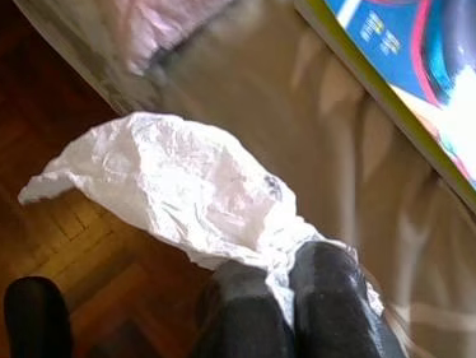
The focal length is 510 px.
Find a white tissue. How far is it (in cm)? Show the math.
Pixel: (178, 179)
Opposite edges: (70, 143), (299, 246)
Span in the image = sqrt((299 - 70)**2 + (246 - 143)**2) = 251 px
True span ~ 5.0 cm
Distance = focal length * true span / span in the image = 510 * 5.0 / 251 = 10.2 cm
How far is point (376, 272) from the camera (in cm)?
25.3
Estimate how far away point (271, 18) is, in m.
0.230
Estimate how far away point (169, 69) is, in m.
0.253
